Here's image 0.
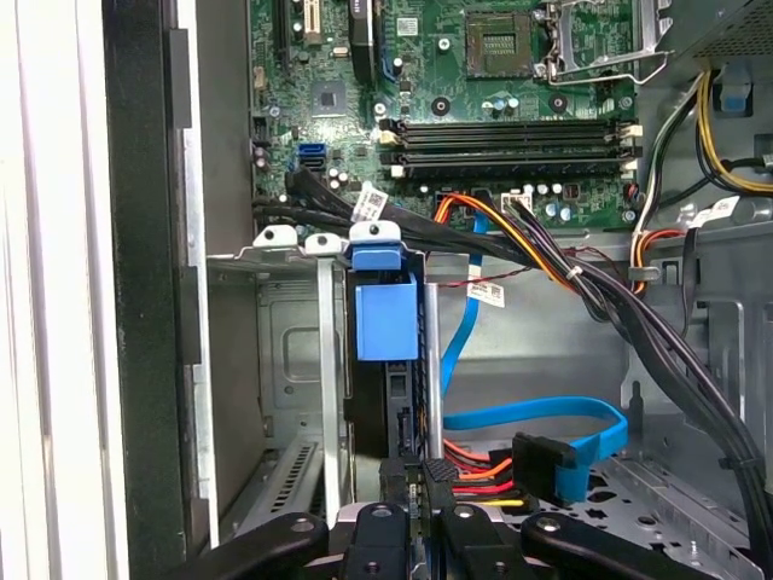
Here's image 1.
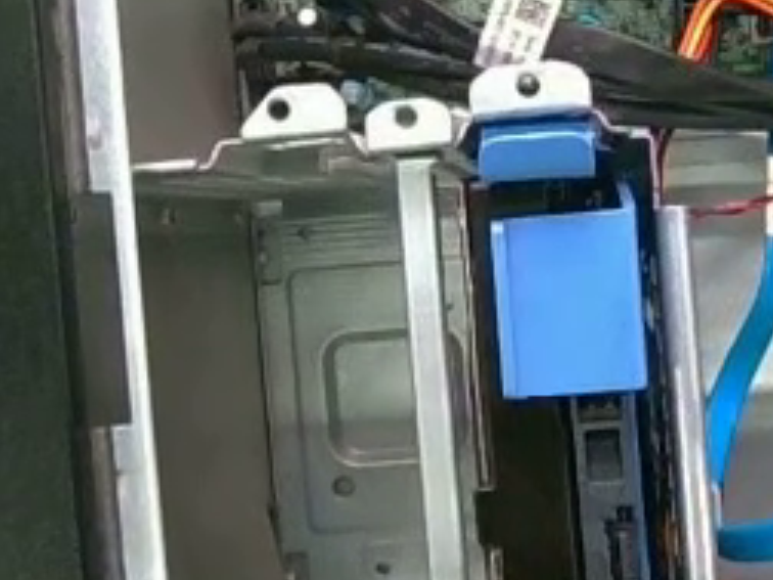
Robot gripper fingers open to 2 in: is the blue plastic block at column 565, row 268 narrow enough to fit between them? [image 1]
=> Yes.
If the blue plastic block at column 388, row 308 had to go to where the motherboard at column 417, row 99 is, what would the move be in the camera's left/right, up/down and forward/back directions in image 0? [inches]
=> Right by 1 in; up by 5 in; forward by 5 in.
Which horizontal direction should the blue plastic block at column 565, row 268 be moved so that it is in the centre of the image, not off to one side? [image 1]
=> Left.
